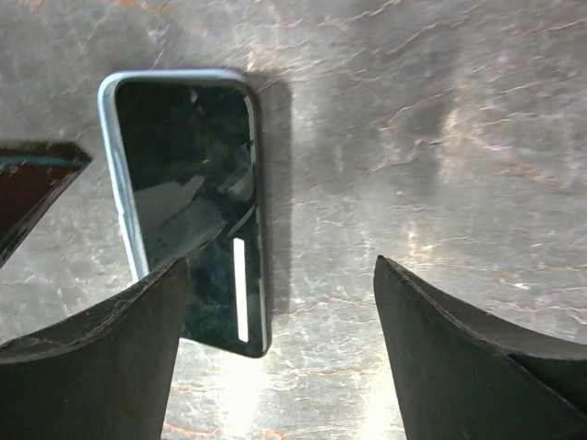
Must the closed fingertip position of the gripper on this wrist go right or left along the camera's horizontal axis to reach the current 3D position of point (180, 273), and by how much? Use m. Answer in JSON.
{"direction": "left", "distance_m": 0.035}

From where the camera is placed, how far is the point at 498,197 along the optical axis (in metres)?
0.176

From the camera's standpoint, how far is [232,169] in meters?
0.192

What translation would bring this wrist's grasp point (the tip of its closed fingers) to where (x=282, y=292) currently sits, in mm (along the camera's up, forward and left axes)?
(-23, 71, 1)

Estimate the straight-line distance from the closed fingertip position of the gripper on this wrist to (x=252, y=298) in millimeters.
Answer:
76

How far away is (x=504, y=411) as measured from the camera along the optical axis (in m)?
0.064

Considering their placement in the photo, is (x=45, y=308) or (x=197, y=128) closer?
(x=197, y=128)

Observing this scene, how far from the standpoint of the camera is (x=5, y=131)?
0.215 metres

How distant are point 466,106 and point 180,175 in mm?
136

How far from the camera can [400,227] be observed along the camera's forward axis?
0.191 metres

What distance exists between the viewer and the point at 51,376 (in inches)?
2.44

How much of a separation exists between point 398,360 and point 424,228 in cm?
8.5

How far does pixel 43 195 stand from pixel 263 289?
0.378 ft

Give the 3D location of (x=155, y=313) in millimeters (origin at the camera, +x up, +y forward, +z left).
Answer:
(-26, 110, 39)

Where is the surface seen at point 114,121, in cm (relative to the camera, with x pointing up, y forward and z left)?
(5.0, 19.9, 9.1)

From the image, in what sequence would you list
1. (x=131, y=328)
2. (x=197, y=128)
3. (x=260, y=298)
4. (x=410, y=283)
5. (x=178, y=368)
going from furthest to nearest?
1. (x=178, y=368)
2. (x=260, y=298)
3. (x=197, y=128)
4. (x=410, y=283)
5. (x=131, y=328)

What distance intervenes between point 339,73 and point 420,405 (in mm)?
130

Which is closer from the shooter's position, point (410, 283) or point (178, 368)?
point (410, 283)

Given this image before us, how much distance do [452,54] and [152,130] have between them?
0.139 meters

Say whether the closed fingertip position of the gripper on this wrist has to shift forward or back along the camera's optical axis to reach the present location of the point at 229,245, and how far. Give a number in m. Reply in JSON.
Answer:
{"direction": "forward", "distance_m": 0.059}

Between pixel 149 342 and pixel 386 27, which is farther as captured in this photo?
pixel 386 27

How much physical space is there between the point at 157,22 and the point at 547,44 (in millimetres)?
161

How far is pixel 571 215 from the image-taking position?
0.568 feet

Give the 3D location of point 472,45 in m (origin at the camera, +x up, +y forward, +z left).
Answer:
(0.068, 0.155, -0.070)

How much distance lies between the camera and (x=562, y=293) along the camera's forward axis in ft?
0.617

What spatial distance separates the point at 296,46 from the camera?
6.61 inches

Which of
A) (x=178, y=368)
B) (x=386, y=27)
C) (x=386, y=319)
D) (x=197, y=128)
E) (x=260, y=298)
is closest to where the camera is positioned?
(x=386, y=319)
